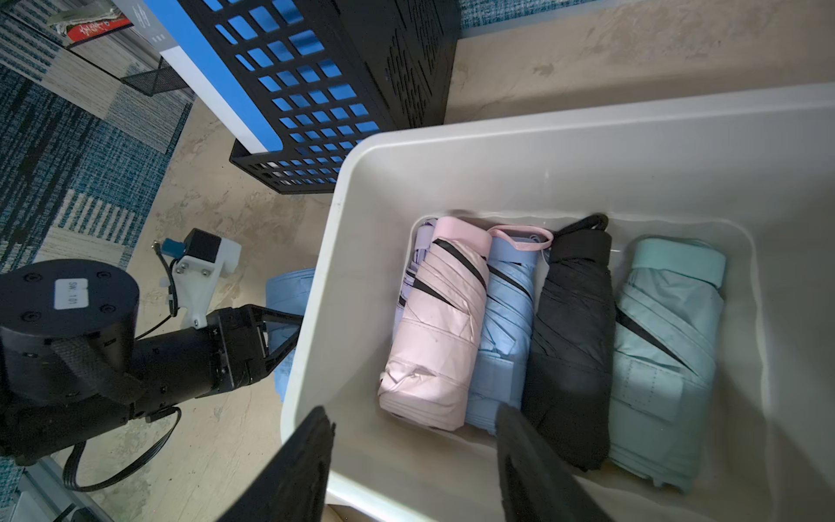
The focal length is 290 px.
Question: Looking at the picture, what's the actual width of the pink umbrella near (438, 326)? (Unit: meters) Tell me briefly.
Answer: The real-world width of the pink umbrella near (438, 326) is close to 0.062 meters.

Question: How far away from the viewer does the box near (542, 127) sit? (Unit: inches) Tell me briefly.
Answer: The estimated depth of the box near (542, 127) from the camera is 6.9 inches.

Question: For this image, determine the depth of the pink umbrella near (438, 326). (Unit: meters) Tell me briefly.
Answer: The distance between the lens and the pink umbrella near (438, 326) is 0.221 meters.

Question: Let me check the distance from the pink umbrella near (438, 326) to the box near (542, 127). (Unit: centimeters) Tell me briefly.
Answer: The distance from the pink umbrella near (438, 326) to the box near (542, 127) is 14.2 centimeters.

